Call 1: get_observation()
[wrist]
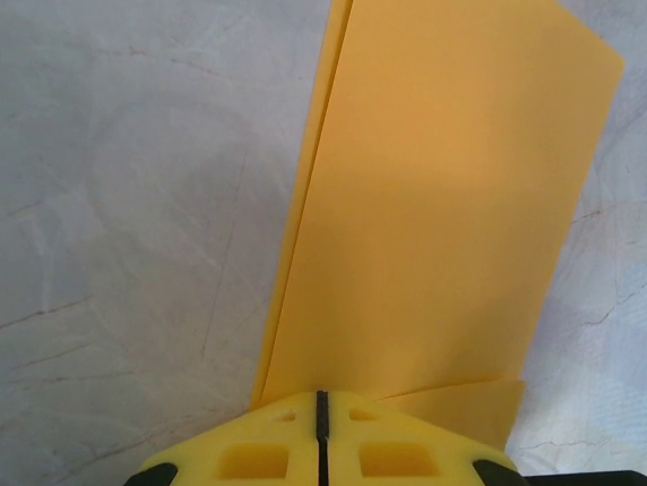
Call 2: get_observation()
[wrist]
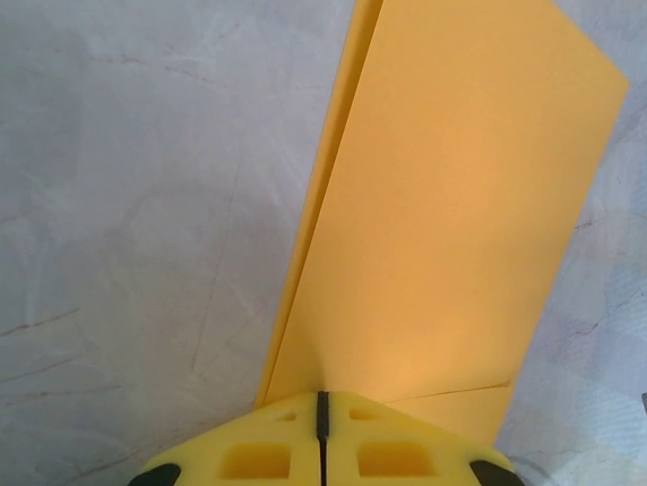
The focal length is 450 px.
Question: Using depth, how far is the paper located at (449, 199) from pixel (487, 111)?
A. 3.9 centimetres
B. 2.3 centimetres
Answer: B. 2.3 centimetres

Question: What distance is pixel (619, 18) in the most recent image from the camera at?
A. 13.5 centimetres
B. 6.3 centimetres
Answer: A. 13.5 centimetres

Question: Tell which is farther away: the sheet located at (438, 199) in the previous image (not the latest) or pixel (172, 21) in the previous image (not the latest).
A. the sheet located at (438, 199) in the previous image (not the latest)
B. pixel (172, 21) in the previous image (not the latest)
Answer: A. the sheet located at (438, 199) in the previous image (not the latest)

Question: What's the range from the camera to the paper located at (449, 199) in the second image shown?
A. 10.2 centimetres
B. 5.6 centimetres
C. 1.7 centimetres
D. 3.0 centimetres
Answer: A. 10.2 centimetres

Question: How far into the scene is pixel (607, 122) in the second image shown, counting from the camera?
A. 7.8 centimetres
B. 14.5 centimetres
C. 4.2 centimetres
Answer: B. 14.5 centimetres

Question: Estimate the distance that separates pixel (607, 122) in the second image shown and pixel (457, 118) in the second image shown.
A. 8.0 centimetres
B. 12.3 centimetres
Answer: A. 8.0 centimetres

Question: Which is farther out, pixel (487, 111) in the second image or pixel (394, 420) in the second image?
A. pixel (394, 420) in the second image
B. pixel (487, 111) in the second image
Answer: B. pixel (487, 111) in the second image

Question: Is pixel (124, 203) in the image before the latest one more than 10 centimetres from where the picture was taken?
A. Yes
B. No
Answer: B. No

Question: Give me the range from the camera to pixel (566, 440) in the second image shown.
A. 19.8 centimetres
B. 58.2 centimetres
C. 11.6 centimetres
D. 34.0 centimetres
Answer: A. 19.8 centimetres

